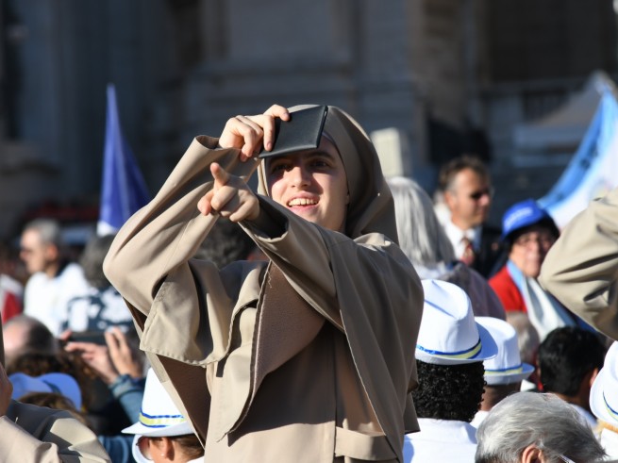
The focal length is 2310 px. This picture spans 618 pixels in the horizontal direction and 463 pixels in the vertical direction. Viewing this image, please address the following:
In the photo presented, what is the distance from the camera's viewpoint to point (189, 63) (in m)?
35.9

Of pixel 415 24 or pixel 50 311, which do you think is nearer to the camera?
pixel 50 311

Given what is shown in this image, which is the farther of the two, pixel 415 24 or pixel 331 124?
pixel 415 24

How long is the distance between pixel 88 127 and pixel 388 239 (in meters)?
30.3

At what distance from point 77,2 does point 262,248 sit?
3126 cm

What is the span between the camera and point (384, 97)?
32131 mm

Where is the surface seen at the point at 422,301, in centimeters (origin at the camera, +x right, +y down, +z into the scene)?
(28, 17, 570)

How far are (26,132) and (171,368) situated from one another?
94.7 ft

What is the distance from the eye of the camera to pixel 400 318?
5582 millimetres

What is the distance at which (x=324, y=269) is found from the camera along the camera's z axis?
5.26 m

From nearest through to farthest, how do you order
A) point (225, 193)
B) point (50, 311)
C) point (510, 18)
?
point (225, 193) < point (50, 311) < point (510, 18)

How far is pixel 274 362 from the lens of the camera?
532 centimetres

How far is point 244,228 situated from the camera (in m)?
5.21

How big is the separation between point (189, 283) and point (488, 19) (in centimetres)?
3543

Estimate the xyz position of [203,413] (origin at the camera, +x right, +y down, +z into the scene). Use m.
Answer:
(-0.27, 0.46, 5.79)

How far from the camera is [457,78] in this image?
119 ft

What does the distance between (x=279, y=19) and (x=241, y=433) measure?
89.8 feet

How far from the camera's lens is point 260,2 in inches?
1288

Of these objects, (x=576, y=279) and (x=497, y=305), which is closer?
(x=576, y=279)

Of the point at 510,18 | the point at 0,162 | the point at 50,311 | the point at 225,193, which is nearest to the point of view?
the point at 225,193

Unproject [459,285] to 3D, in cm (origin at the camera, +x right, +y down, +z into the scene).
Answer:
(62, 22, 945)

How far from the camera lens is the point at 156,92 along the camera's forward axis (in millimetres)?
36564

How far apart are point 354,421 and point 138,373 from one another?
3.84 metres
